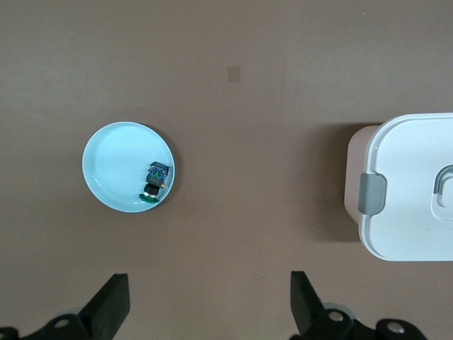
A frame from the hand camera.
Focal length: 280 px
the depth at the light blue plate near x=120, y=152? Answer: 21.9 inches or so.
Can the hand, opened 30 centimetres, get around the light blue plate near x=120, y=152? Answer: yes
